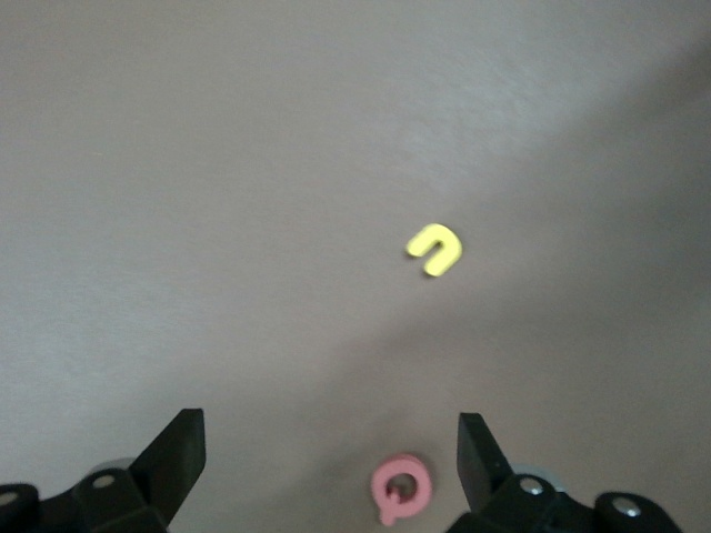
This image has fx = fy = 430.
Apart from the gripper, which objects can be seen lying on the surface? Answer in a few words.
A yellow letter and a pink letter
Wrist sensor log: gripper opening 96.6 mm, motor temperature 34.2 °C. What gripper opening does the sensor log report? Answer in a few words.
96.6 mm
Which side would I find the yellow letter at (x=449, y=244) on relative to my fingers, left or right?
Right.
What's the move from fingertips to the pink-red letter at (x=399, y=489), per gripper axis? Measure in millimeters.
Right 33 millimetres; down 67 millimetres; forward 71 millimetres.
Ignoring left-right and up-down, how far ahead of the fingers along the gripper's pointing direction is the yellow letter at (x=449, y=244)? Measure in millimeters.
About 74 millimetres.
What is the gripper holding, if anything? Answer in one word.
Nothing
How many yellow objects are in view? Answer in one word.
One
